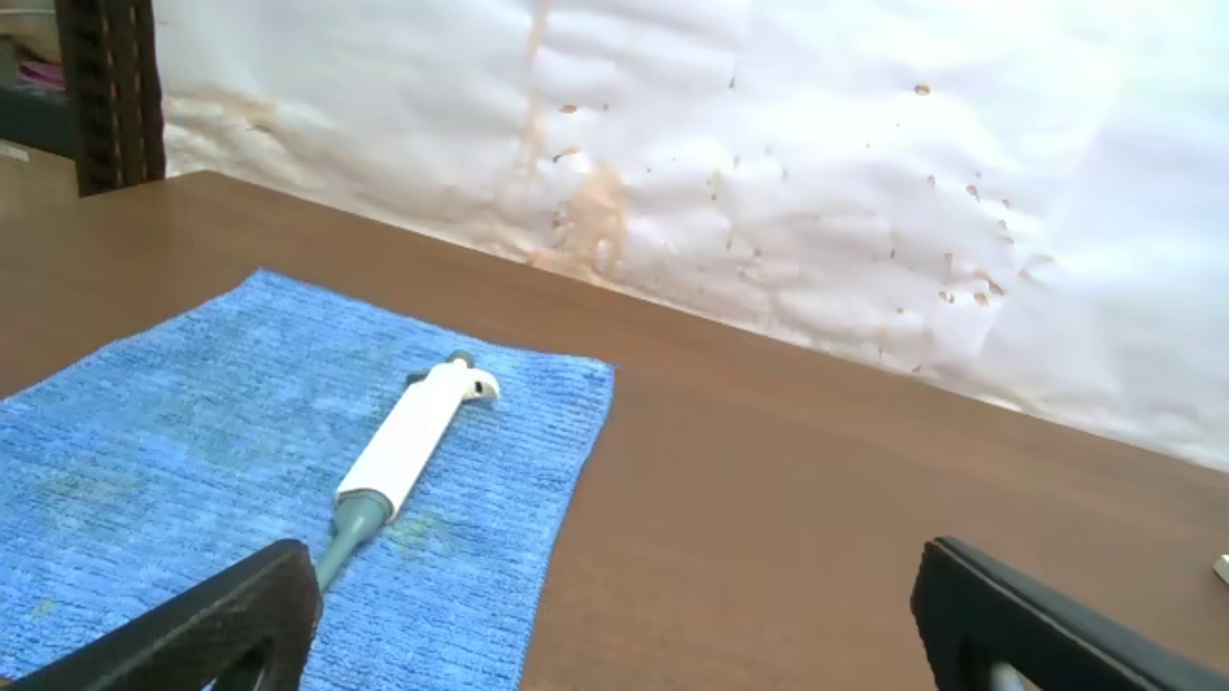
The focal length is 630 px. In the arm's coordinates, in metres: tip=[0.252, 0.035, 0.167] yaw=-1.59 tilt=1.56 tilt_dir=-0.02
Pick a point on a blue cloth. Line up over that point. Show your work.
Blue cloth: pixel (181, 448)
Where the gripper would land: below the image
Error right in the image ≈ -0.196 m
Error up in the image ≈ 0.176 m
Image right, in the arm's axes = (cos(yaw), sin(yaw)) = (cos(-1.59), sin(-1.59)) = (-0.019, -1.000)
Image up, in the arm's axes = (-sin(yaw), cos(yaw)) = (1.000, -0.019)
Move = error right × image right + error up × image up = -0.196 × (-0.019, -1.000) + 0.176 × (1.000, -0.019) = (0.180, 0.193) m
New position = tip + move = (0.252, 0.035) + (0.180, 0.193) = (0.432, 0.228) m
Length of the move = √(0.180² + 0.193²) = 0.264 m
Already lined up (within 0.02 m)? 0.264 ≥ 0.02, so no
